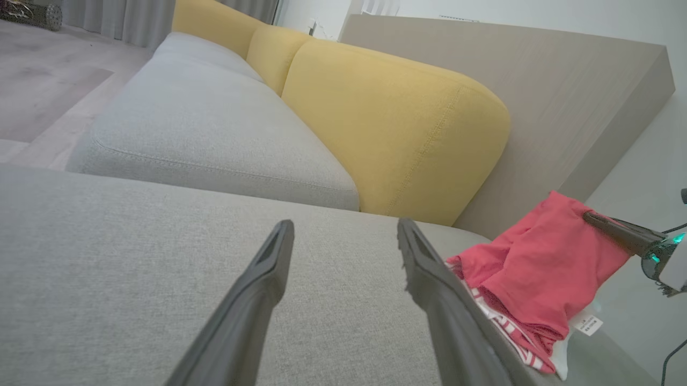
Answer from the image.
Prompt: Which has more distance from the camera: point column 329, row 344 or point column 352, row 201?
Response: Point column 352, row 201

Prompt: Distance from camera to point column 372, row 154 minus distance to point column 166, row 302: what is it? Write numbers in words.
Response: Fifty-four centimetres

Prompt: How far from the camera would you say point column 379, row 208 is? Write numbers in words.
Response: Sixty-eight centimetres

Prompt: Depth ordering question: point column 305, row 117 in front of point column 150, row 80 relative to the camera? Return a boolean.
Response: False

